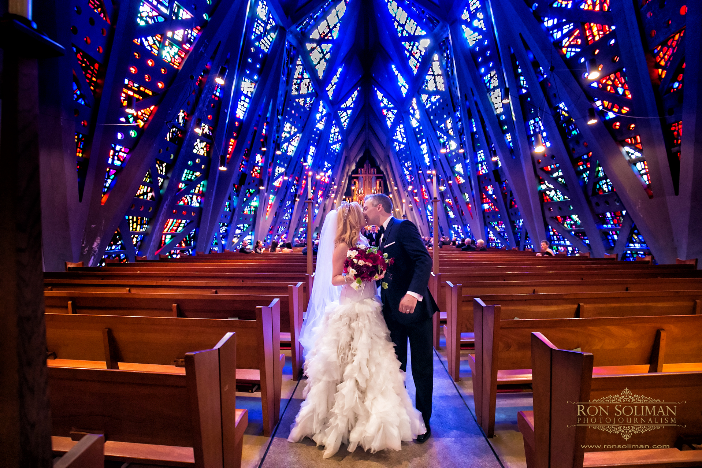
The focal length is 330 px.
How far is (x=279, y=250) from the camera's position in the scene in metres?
13.7

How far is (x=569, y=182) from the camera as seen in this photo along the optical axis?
8.45 meters

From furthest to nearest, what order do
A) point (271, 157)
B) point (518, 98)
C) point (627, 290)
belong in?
point (271, 157), point (518, 98), point (627, 290)

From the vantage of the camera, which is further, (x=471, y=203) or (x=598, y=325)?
(x=471, y=203)

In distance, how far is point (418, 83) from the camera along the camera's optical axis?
17375 mm

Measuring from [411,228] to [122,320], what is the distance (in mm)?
2175

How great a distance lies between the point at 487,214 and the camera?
13.1 metres

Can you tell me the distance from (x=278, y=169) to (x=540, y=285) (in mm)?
13076

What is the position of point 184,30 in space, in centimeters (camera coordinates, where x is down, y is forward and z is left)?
(-492, 793, 404)

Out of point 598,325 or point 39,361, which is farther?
point 598,325

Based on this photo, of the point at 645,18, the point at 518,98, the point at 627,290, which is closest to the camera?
the point at 627,290

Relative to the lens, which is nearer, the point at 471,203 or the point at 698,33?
the point at 698,33

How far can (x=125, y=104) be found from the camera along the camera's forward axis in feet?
22.4

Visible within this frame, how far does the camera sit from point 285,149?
15602 mm

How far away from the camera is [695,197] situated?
5.61 meters

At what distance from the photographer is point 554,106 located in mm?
8586

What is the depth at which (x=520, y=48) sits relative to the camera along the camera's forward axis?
29.2ft

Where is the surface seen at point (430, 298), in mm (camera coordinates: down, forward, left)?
(465, 2359, -572)

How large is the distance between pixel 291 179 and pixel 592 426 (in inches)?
655

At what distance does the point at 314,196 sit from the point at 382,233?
19.5m

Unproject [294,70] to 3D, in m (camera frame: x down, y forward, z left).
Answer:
(-7.27, 14.54, 2.48)

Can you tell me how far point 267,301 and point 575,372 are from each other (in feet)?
7.67

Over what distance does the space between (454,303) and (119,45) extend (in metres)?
7.78
